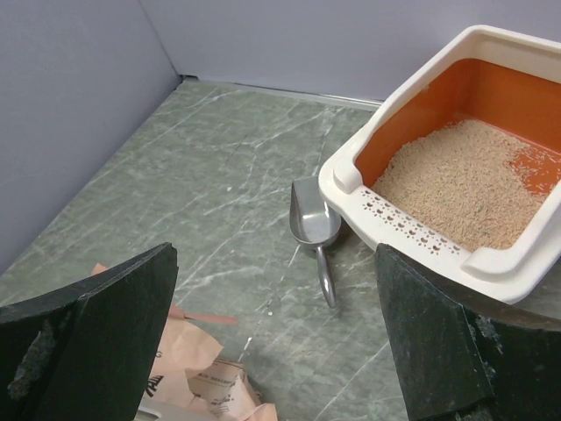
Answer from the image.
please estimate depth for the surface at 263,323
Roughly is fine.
493 millimeters

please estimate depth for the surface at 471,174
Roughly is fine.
545 millimeters

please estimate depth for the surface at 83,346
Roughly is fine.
82 millimeters

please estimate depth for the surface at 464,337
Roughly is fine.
73 millimeters

